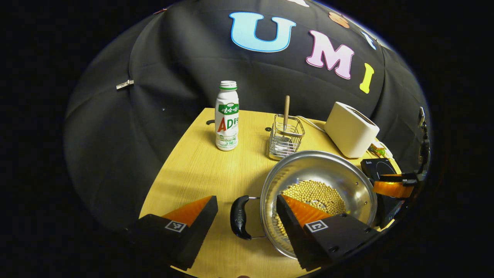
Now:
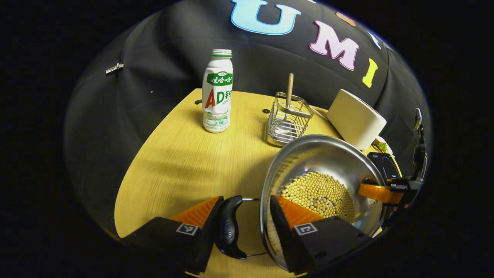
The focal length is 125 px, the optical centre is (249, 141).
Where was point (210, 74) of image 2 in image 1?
[221, 105]
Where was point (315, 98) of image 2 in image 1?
[313, 111]
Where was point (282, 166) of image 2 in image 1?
[279, 175]
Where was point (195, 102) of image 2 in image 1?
[206, 123]
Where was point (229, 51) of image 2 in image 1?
[234, 84]
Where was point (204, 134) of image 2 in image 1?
[217, 152]
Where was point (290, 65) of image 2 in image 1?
[288, 81]
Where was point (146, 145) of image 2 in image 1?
[168, 161]
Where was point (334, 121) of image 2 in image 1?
[330, 133]
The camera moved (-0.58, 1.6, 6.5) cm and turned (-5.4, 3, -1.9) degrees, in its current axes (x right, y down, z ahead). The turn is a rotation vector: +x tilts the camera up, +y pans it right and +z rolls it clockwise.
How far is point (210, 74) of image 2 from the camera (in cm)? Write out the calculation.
Same point in image 1: (221, 105)
Lens distortion: too large to triangulate
Depth: about 17.4 cm
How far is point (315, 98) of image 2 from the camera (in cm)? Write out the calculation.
Same point in image 1: (313, 111)
Lens distortion: too large to triangulate
Depth: about 60.4 cm
